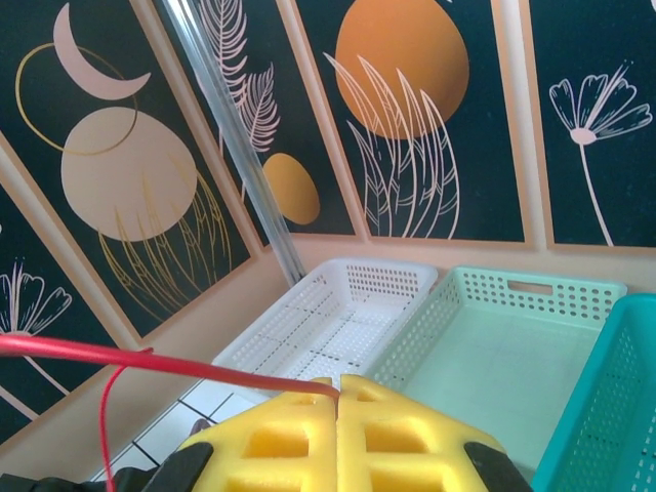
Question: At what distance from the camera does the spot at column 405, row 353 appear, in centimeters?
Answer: Approximately 60.9 cm

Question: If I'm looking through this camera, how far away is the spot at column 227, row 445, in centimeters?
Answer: Approximately 6.4 cm

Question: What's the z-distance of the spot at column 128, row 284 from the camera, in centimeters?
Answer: Approximately 78.0 cm

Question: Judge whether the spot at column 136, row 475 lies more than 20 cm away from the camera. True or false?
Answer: True

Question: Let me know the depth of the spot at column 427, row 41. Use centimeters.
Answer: Approximately 57.2 cm

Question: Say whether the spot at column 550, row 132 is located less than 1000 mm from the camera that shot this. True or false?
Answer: True

